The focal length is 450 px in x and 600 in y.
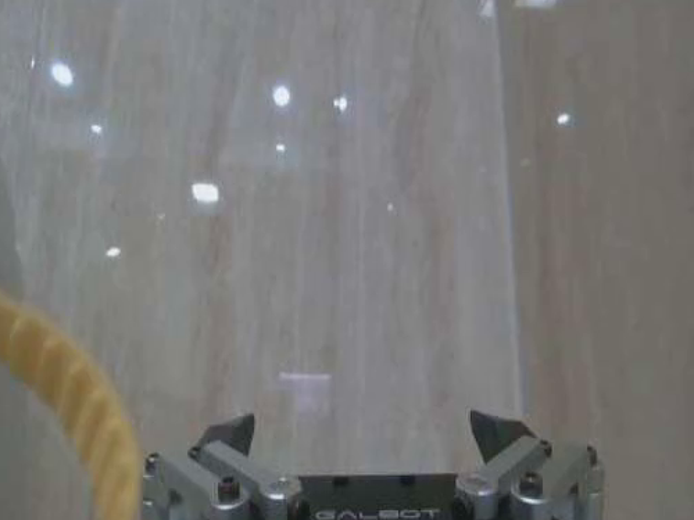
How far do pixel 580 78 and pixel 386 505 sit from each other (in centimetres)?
47.1

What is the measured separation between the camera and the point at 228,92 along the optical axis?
1.666ft

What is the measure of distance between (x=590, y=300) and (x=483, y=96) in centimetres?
23.2

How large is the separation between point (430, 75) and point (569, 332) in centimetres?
27.6

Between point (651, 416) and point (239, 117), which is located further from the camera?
point (239, 117)

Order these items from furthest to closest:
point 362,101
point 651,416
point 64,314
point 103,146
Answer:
1. point 362,101
2. point 103,146
3. point 64,314
4. point 651,416

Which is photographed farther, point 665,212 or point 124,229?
point 124,229

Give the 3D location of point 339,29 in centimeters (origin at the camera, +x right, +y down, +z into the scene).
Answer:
(-1.0, -20.7, 55.1)

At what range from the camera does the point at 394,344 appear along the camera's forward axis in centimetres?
46.3

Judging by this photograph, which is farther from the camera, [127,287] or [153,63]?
[153,63]

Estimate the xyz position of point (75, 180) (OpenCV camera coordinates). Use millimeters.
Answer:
(-275, -60, 456)

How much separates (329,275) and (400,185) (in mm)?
116

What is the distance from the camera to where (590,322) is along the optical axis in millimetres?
416

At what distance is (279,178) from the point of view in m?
0.492

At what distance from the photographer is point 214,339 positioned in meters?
0.437

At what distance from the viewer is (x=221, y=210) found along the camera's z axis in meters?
0.472

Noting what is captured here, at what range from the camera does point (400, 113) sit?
0.535 m

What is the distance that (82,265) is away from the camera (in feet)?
1.429

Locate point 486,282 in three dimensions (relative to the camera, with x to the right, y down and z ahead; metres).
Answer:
(0.154, 0.019, 0.497)

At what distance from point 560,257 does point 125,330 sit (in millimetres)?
432

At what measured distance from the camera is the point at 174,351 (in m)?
0.428

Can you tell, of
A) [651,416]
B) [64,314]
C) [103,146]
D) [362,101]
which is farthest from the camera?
[362,101]

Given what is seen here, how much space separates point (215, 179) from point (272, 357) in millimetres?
155
